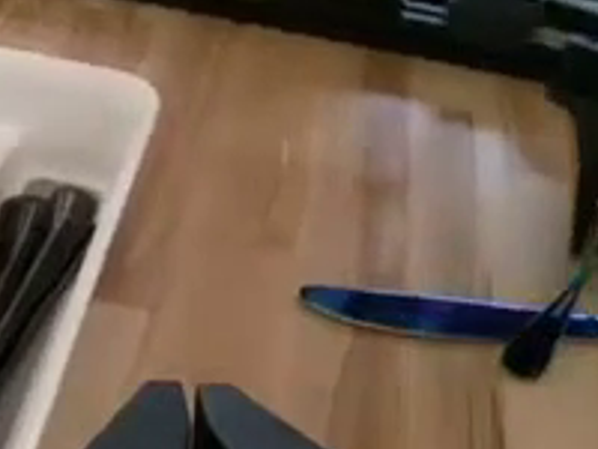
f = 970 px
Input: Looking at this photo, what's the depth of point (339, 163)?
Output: About 44.9 cm from the camera.
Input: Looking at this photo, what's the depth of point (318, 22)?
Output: About 52.4 cm from the camera.
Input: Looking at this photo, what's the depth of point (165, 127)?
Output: About 44.5 cm from the camera.
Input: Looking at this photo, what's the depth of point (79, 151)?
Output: About 38.6 cm from the camera.
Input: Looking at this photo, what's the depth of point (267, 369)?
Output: About 34.6 cm from the camera.
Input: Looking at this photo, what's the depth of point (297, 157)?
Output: About 44.5 cm from the camera.
